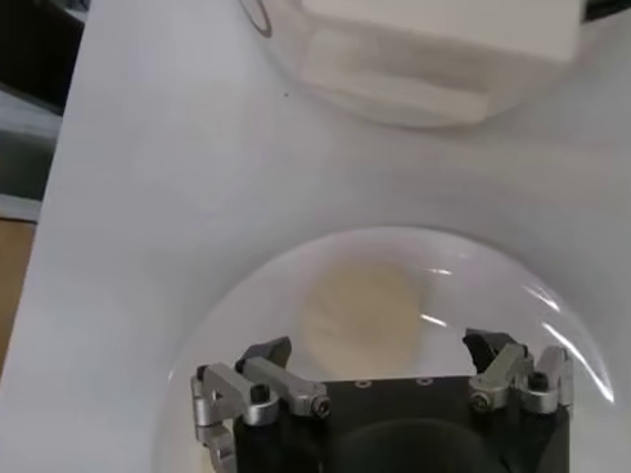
Prompt: I need to know if the spot at pixel [18, 372] is closer than 70 centimetres to the camera. Write 1 for yes and 0 for no.
Response: 1

Prompt: camera to the spot at pixel [28, 436] distance pls
Roughly is fine. Say it as you would aloud.
Response: twenty-nine centimetres

Prompt: What distance separates the spot at pixel [26, 170] from the camera? Roughly is fine. Say it as you would aloud.
Response: eighty-eight centimetres

Prompt: What's the depth of the spot at pixel [126, 242] in this frame? Roughly is fine. Say it as you would aloud.
Response: thirty-one centimetres

